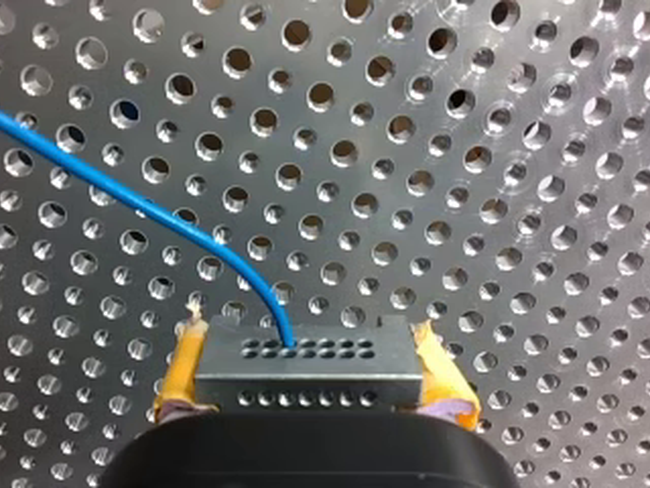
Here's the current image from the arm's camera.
Question: what is distance of the spot at (x=606, y=27) to the camera
Reply in plain English.
Answer: The spot at (x=606, y=27) sits about 7.7 in away.

Question: Along the viewing direction, how far away is the spot at (x=193, y=70)? Reply in plain English.
Answer: The camera is 7.5 in from the spot at (x=193, y=70).

Question: Which lies at the greater depth: the spot at (x=494, y=306) or the spot at (x=368, y=35)? Reply in plain English.
Answer: The spot at (x=494, y=306), I'd say.

Question: Depth reading at the spot at (x=458, y=129)? Reply in plain English.
Answer: 8.1 in from the camera.

